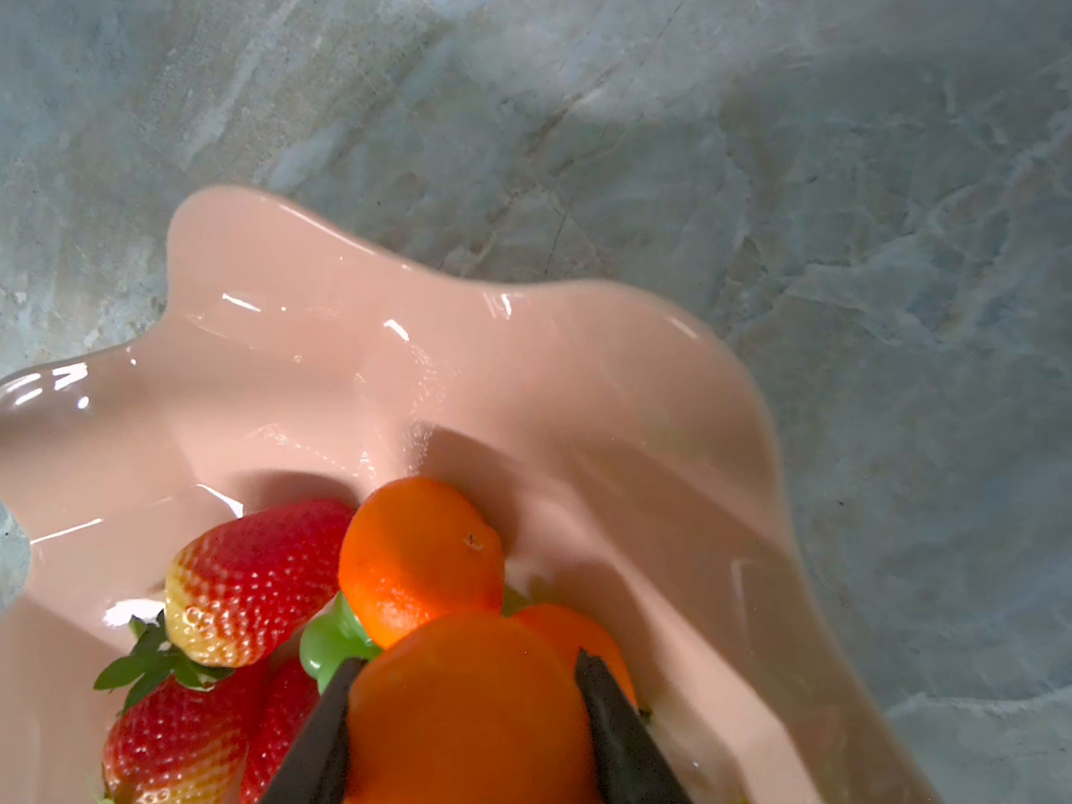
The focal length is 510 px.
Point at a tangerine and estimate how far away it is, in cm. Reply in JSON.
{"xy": [472, 762], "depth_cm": 6.6}
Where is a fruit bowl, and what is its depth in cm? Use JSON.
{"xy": [324, 371], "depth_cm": 14.5}
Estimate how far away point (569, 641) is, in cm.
11.0
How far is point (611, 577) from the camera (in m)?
0.115
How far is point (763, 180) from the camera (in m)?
0.130
